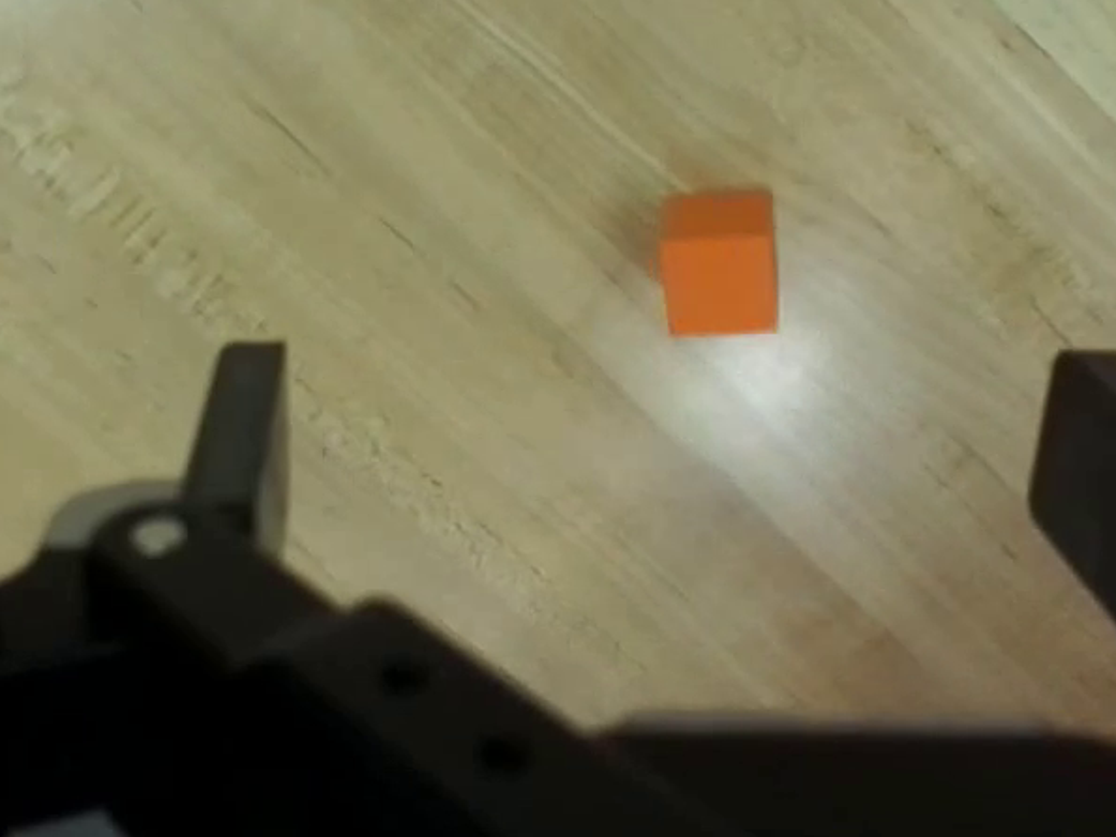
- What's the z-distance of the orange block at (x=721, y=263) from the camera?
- 319 millimeters
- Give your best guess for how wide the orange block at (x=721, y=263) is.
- 28 millimeters
